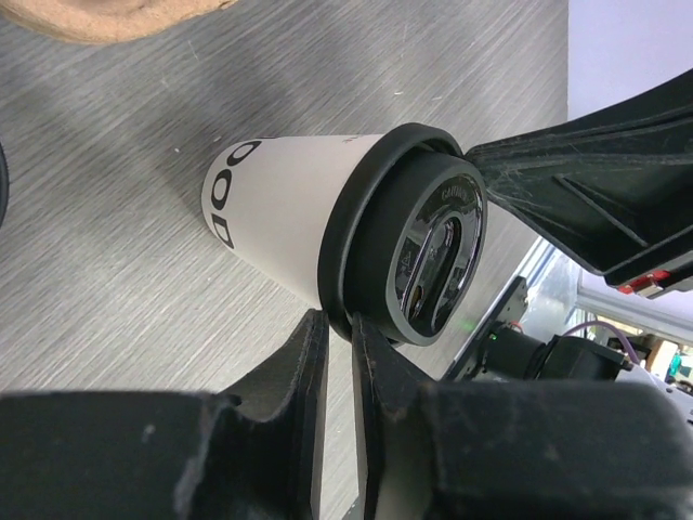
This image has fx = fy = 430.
How much more distant from the viewpoint is the point at (459, 134) than the point at (442, 469)? (Unit: inches) A rough figure will do. Spell it out.
thirteen inches
Between the point at (442, 469) and the point at (560, 267), what's the distance? (Unit: inches) A rough figure will do. Spell it out.
twenty-nine inches
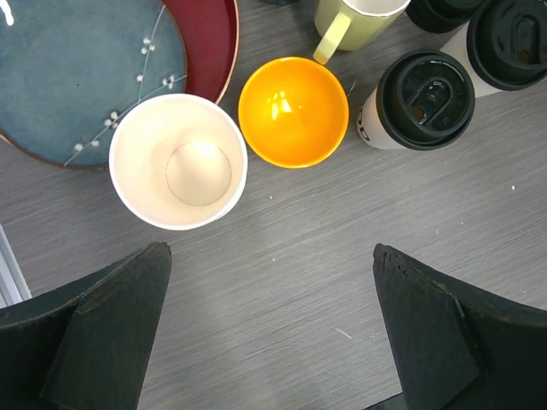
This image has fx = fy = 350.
Between the point at (516, 314) and the point at (107, 277), what's the distance? (Unit: inches) A rough figure will do. Spell it out.
four inches
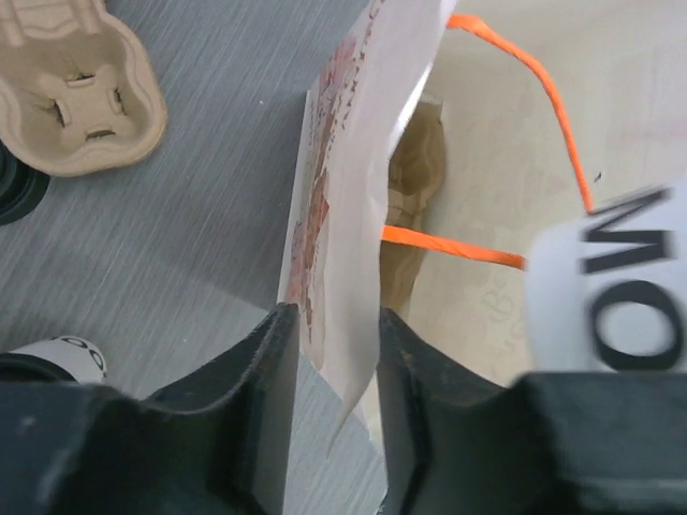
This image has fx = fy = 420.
Between the point at (393, 69) and the point at (447, 166), what's the distance? (Unit: inches) A rough figure will do. Spell it out.
nine inches
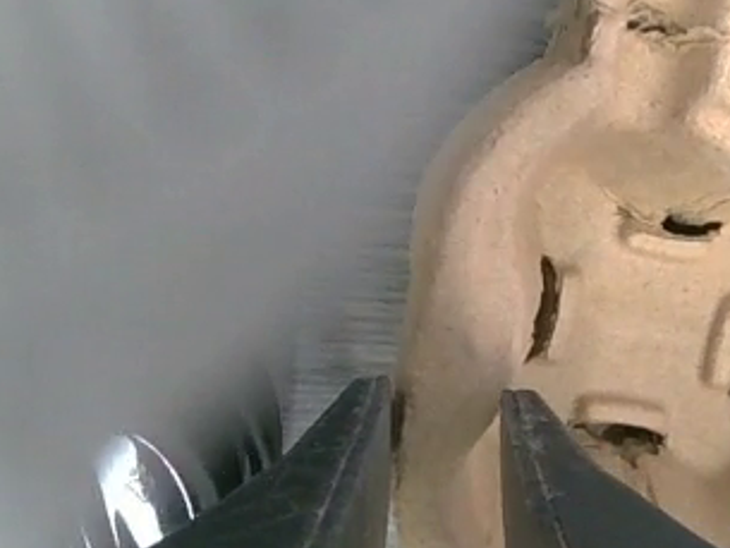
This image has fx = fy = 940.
Between the point at (721, 309) and the point at (441, 520), what's the distance? (Unit: inches) A rough figure will do. Spell it out.
three inches
